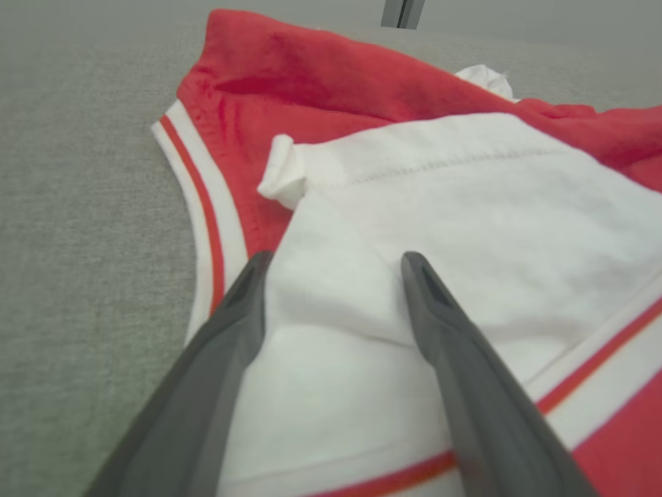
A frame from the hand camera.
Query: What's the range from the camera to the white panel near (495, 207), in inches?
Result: 4.0 inches
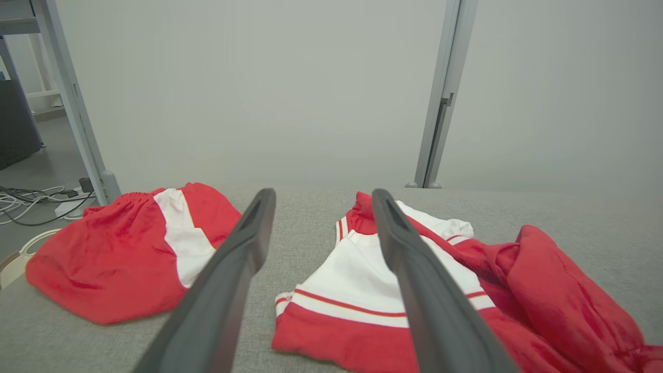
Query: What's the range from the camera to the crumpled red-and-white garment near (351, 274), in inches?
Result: 9.3 inches
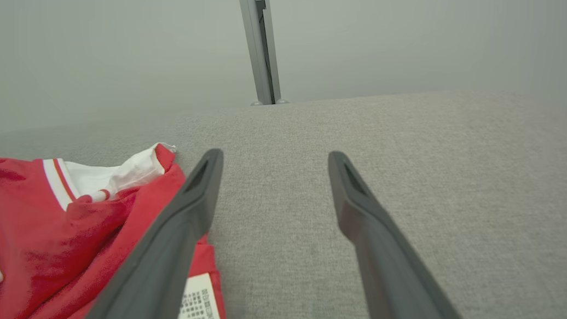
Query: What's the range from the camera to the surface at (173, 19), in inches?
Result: 23.2 inches
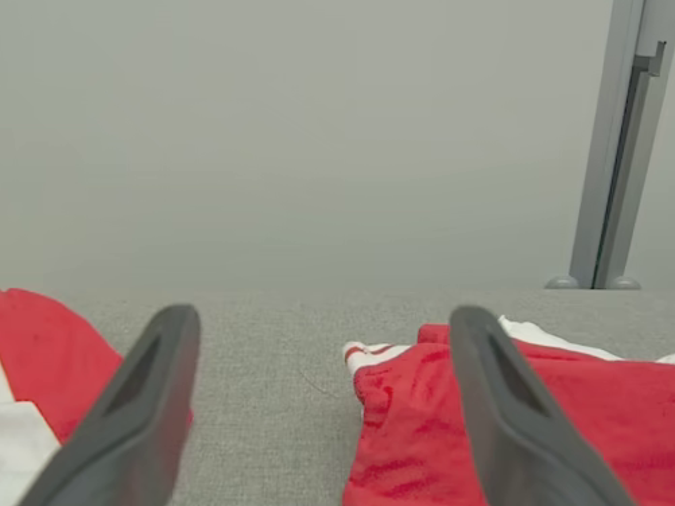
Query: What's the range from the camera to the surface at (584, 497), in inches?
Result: 2.7 inches
